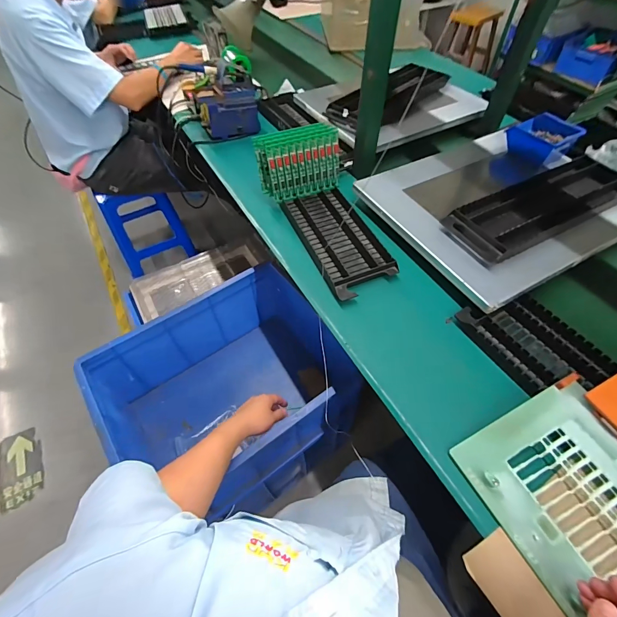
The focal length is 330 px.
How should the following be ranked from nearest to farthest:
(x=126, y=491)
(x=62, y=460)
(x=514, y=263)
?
(x=126, y=491) → (x=514, y=263) → (x=62, y=460)

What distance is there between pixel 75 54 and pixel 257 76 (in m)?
0.579

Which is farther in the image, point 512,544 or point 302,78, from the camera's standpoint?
point 302,78

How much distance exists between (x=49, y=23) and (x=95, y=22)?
73.8 centimetres

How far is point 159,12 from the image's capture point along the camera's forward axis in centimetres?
150.9

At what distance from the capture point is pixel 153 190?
1447mm

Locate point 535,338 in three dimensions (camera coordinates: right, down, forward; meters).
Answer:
(0.398, 0.054, 0.579)

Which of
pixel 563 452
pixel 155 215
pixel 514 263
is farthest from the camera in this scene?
pixel 155 215

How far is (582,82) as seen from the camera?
6.735 ft

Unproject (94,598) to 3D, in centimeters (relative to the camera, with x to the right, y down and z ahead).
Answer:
(-10.4, 14.2, 15.6)

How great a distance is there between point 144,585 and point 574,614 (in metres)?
0.464

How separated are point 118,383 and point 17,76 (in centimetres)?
97.3

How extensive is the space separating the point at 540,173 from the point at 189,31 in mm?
1577

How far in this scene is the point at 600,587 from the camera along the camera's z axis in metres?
0.326

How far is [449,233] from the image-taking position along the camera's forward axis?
66.7 cm

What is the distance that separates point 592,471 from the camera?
426mm

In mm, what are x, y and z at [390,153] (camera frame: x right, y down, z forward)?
(225, -419, 936)

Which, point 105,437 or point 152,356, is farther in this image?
point 152,356

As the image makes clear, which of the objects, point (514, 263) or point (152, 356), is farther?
point (152, 356)

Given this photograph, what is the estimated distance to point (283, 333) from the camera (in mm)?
1009

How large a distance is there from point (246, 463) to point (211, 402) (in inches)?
12.92

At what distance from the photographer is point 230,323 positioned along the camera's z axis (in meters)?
0.967

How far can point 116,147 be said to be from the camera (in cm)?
127.5
